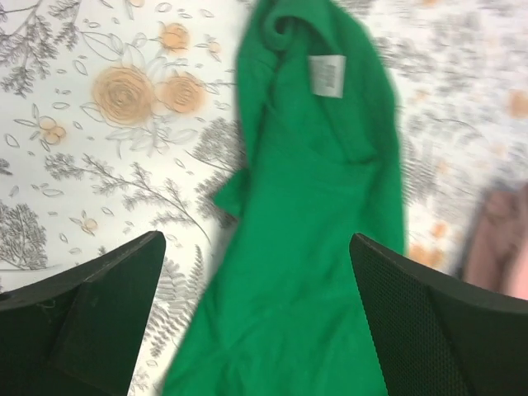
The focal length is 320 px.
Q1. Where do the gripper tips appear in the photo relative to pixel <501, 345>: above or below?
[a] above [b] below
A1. [a] above

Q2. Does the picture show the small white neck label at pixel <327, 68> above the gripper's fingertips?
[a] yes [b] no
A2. [a] yes

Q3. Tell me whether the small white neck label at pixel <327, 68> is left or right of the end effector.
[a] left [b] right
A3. [b] right

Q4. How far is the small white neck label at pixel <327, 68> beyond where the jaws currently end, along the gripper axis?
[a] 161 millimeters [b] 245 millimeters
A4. [a] 161 millimeters

